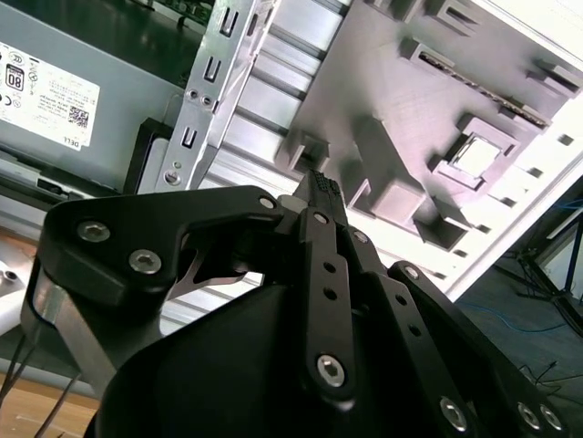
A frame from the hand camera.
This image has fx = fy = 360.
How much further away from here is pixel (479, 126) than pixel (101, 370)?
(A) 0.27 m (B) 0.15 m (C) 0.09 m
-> A
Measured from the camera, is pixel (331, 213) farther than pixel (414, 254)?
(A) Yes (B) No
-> B
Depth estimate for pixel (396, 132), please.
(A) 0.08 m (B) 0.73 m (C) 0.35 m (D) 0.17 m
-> C
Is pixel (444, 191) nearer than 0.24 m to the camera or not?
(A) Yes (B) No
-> B
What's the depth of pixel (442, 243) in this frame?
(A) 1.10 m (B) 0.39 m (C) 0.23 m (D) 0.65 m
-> B
